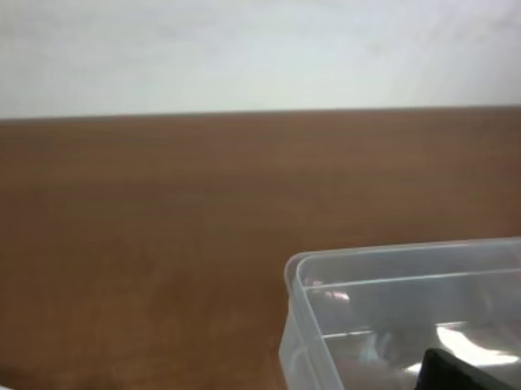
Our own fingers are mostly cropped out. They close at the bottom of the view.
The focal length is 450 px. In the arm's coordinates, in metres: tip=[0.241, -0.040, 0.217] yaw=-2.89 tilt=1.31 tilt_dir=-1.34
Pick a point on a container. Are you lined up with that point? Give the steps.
Container: pixel (498, 300)
Where the gripper would land if lowered vertically: below the picture
Offset right in the picture ≈ 0.267 m
Offset up in the picture ≈ 0.192 m
Picture right, in the arm's axes = (cos(yaw), sin(yaw)) = (cos(-2.89), sin(-2.89)) = (-0.969, -0.249)
Picture up, in the arm's axes = (-sin(yaw), cos(yaw)) = (0.249, -0.969)
Move = offset right × picture right + offset up × picture up = 0.267 × (-0.969, -0.249) + 0.192 × (0.249, -0.969) = (-0.211, -0.253) m
Goal = tip + move = (0.241, -0.040) + (-0.211, -0.253) = (0.030, -0.293) m
Distance to move = √((-0.211)² + (-0.253)²) = 0.329 m
Lined up (within 0.02 m)? 0.329 ≥ 0.02, so no
